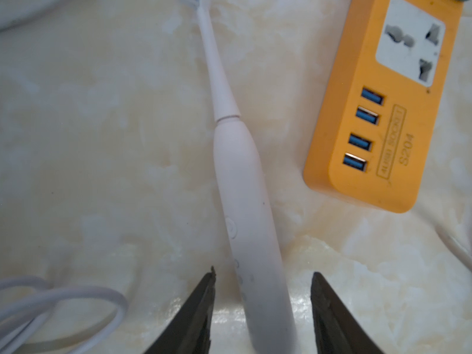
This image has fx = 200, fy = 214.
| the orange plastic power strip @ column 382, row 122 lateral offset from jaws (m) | right 0.054 |
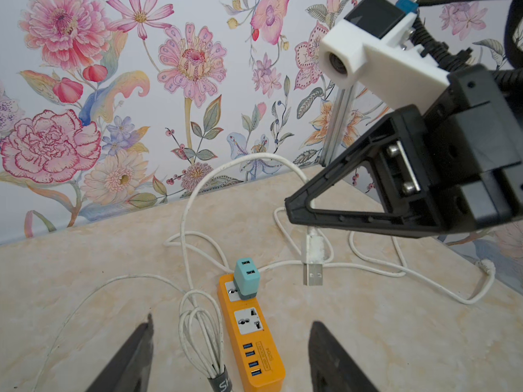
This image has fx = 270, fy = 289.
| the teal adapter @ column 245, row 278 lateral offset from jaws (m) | right 0.019 |
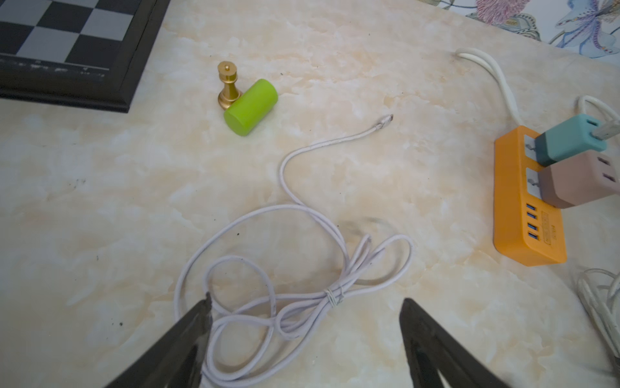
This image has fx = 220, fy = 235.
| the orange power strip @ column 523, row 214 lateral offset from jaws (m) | right 0.223 |
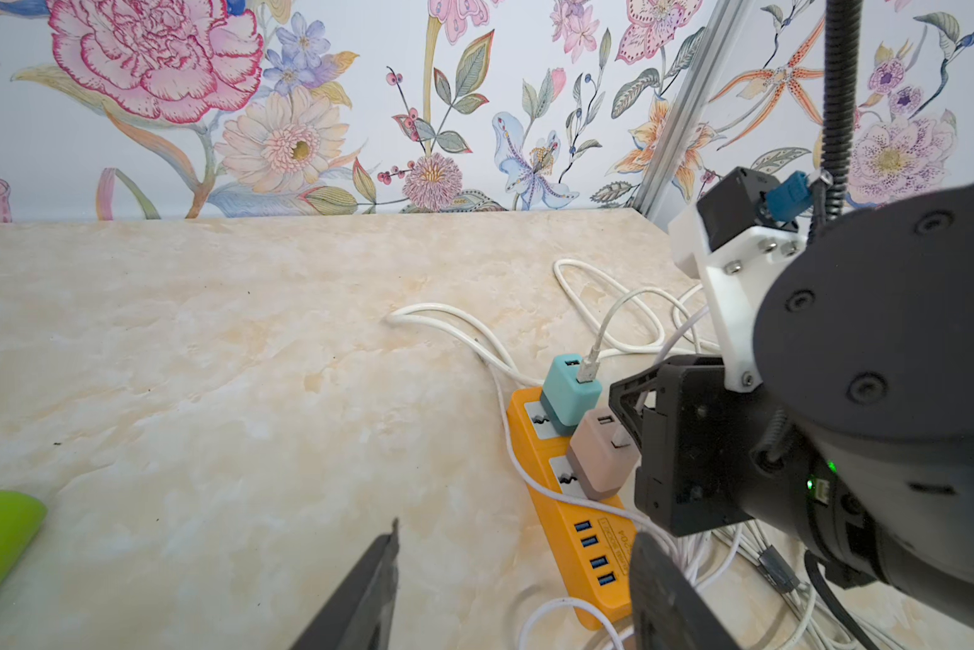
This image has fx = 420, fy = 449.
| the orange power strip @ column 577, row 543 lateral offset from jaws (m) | right 0.037 |
